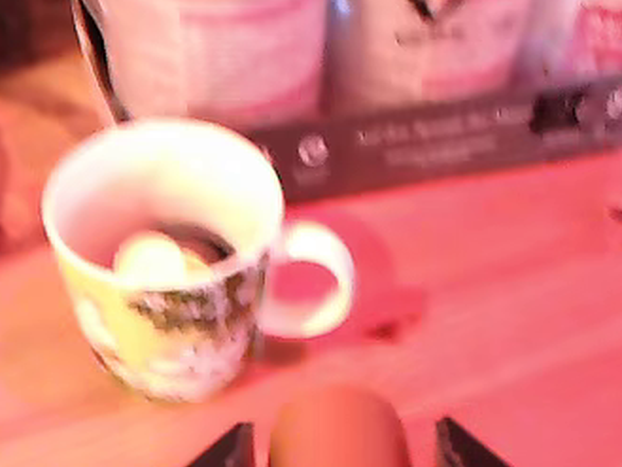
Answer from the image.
Of point 275,48 and point 295,216, the lower depth value goes to point 275,48.
Point 350,244 appears at a camera distance of 39.8 centimeters.
Point 528,231 is at a depth of 41.2 centimeters.
From the viewpoint of this photo, point 590,273 is 39.6 centimeters away.
distance from point 590,273 to point 275,48 is roughly 17.8 centimeters
Point 537,95 is at a depth of 40.7 centimeters.
